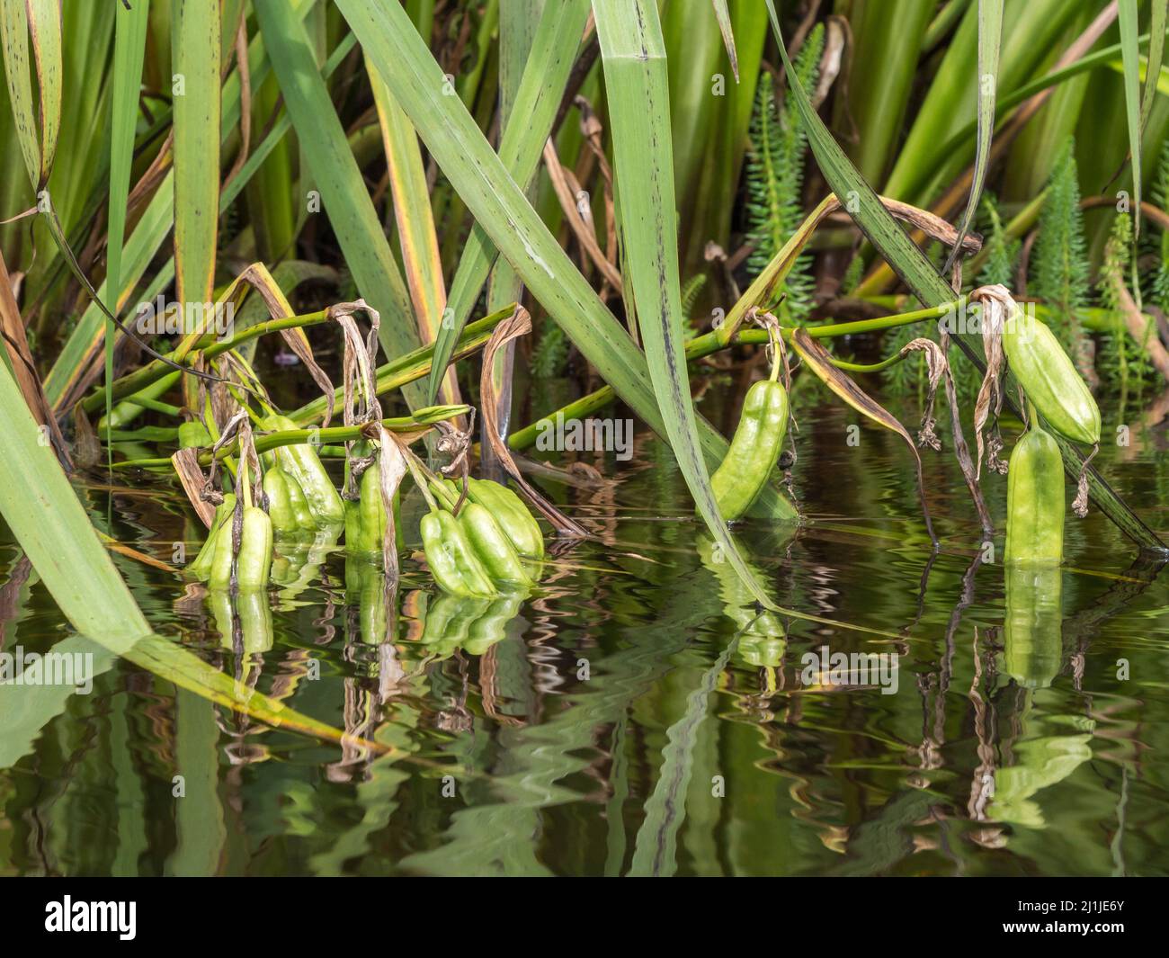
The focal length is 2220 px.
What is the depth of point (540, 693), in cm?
69.7
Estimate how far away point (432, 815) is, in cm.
61.3
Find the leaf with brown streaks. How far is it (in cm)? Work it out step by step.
Location: (860, 404)
Edges: (798, 329), (936, 544)
Size in pixels = sqrt((936 - 798)^2 + (544 - 329)^2) = 255 px
Physical size: about 9.7 cm
Depth = focal length * physical size / size in pixels = 2220 * 9.7 / 255 = 84.4 cm
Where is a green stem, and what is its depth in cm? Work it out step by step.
Location: (718, 345)
Edges: (507, 440), (959, 299)
Size in pixels = sqrt((959 - 507)^2 + (440 - 299)^2) = 473 px
Physical size: about 18.4 cm
Depth = focal length * physical size / size in pixels = 2220 * 18.4 / 473 = 86.4 cm
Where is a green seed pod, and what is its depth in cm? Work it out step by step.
Location: (1035, 501)
Edges: (1033, 563), (1036, 425)
Size in pixels = sqrt((1036 - 1033)^2 + (563 - 425)^2) = 138 px
Physical size: about 5.1 cm
Depth = focal length * physical size / size in pixels = 2220 * 5.1 / 138 = 82.0 cm
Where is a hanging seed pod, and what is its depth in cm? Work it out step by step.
Location: (753, 443)
Edges: (727, 520), (776, 327)
Size in pixels = sqrt((776 - 727)^2 + (520 - 327)^2) = 199 px
Physical size: about 7.6 cm
Depth = focal length * physical size / size in pixels = 2220 * 7.6 / 199 = 84.8 cm
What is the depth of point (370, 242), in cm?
95.6
